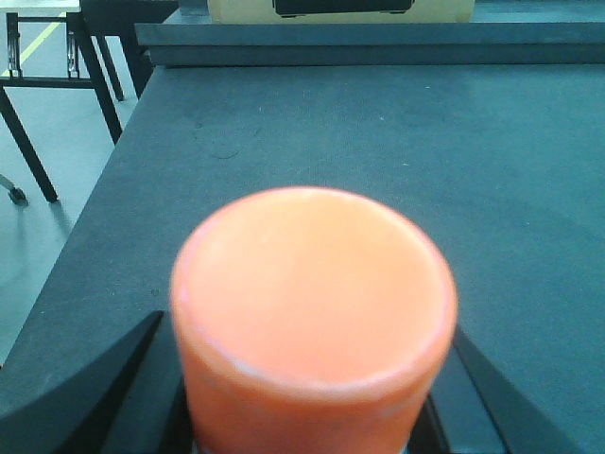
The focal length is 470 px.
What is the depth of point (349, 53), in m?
0.817
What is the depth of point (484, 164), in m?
0.632
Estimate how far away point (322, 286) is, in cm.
8.0
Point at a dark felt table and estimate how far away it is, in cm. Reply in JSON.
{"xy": [378, 142], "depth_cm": 67.4}
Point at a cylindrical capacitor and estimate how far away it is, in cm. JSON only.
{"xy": [312, 285], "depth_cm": 8.0}
